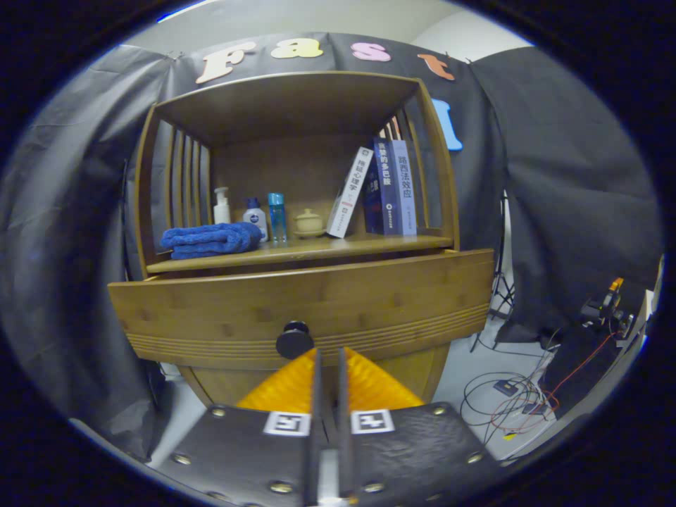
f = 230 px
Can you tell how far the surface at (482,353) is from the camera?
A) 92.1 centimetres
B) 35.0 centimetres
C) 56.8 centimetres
A
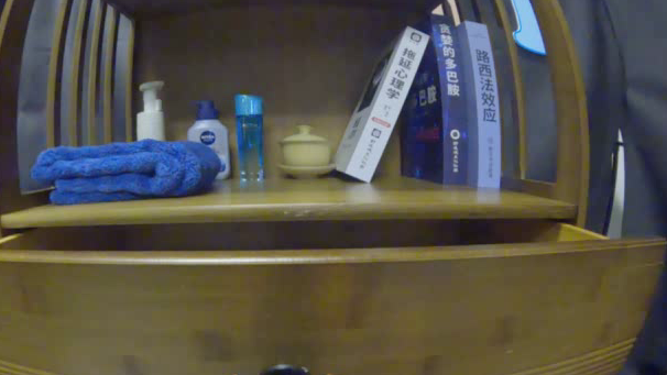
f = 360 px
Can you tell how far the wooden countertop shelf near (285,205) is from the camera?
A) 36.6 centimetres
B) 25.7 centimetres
B
